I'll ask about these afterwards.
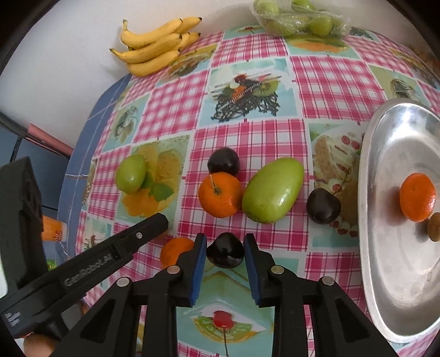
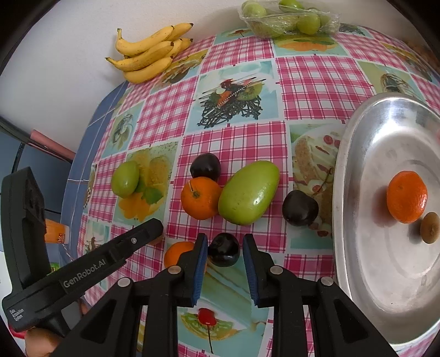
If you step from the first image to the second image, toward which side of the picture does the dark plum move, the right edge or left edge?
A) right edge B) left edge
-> A
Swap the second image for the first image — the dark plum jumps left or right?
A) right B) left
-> B
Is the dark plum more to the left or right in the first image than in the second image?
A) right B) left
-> B
